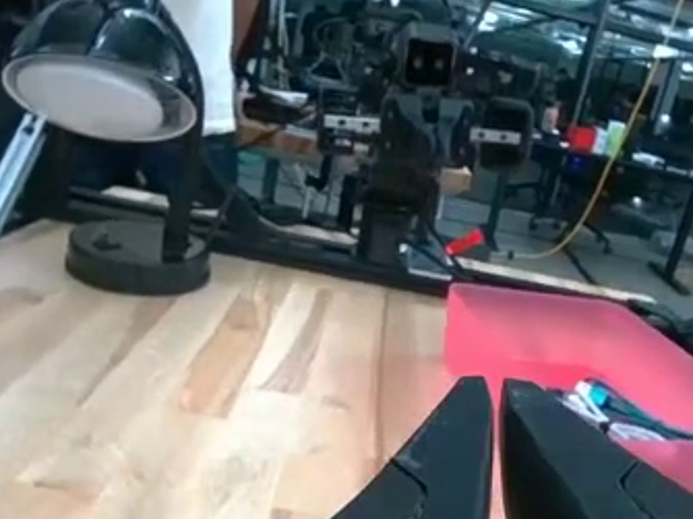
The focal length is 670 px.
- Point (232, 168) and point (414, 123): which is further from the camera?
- Point (232, 168)
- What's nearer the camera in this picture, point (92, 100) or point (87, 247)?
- Point (92, 100)
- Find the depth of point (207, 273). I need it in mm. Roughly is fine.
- Around 674 millimeters
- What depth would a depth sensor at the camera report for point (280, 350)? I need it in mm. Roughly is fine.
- Around 562 millimeters
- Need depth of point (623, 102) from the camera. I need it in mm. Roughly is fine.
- Around 4296 millimeters
